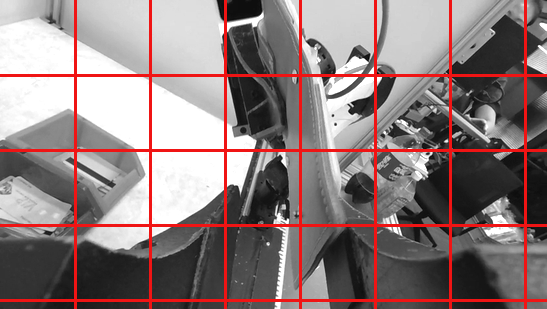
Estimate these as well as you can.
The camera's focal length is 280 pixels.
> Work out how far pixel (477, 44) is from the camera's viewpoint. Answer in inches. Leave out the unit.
31.8
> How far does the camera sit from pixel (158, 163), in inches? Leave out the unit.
25.6
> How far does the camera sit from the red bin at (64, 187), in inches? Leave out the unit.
17.4
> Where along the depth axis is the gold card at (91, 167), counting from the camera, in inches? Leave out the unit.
21.0
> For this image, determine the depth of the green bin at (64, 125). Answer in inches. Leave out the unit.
20.4
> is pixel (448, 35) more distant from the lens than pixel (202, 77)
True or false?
false
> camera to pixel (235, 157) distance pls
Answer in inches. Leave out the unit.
32.0
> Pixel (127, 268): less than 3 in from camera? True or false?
true
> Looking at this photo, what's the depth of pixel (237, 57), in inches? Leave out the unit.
9.0
